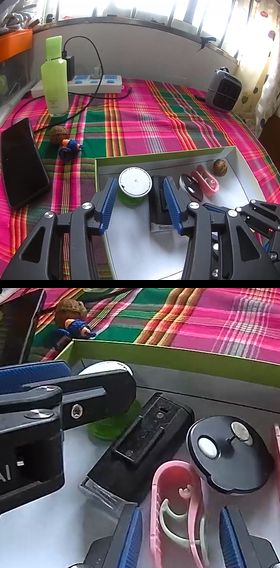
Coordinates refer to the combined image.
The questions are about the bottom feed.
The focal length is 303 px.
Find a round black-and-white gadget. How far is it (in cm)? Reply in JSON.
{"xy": [228, 456], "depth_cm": 13.2}
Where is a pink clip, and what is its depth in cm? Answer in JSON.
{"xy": [176, 515], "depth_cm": 12.6}
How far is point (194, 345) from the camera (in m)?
0.214
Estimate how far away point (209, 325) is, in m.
0.226
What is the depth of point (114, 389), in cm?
12.2
